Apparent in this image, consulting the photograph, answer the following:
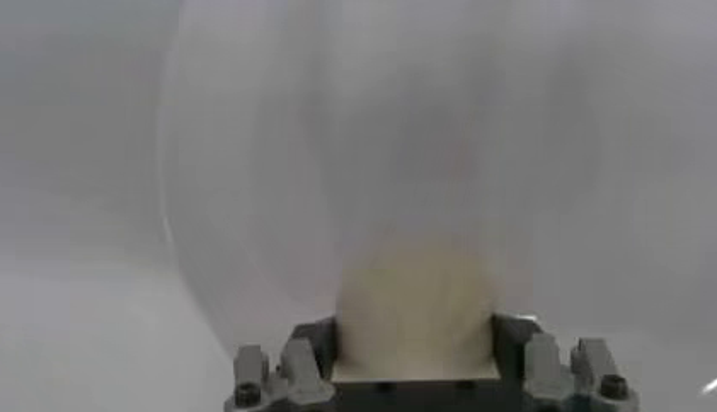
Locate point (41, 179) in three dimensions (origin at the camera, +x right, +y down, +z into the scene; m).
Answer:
(-0.155, -0.013, 0.287)

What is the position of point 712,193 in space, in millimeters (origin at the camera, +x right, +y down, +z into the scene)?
(166, -6, 249)

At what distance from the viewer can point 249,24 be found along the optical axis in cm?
25.6

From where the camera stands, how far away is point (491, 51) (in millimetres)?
260

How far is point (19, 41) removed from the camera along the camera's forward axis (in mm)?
288

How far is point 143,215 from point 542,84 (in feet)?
0.663

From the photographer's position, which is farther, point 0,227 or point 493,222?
point 0,227

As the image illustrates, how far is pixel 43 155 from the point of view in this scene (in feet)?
0.942

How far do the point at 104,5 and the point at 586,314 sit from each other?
277 mm

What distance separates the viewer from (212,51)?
0.255 metres

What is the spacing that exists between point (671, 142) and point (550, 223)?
0.068m

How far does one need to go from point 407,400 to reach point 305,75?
6.29 inches

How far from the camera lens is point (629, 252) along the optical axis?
0.839ft

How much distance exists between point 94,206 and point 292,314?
0.365 feet

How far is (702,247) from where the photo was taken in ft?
0.821

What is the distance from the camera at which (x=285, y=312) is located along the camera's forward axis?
10.57 inches

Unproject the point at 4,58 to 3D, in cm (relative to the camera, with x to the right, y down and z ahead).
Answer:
(-17.4, -7.3, 28.9)

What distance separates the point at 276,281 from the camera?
0.882 ft

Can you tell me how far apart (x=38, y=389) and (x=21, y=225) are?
0.081 m

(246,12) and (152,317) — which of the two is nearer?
(246,12)
